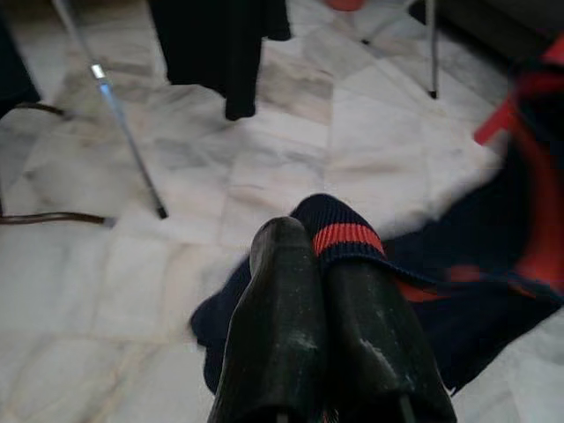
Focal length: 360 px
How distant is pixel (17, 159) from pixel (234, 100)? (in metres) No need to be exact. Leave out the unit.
0.64
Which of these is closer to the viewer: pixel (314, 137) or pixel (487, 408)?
pixel (487, 408)
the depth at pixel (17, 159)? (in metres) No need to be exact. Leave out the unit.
0.99
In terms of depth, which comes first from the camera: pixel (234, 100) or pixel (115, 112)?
pixel (115, 112)
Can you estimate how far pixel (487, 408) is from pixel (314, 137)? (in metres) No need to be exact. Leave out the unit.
0.84
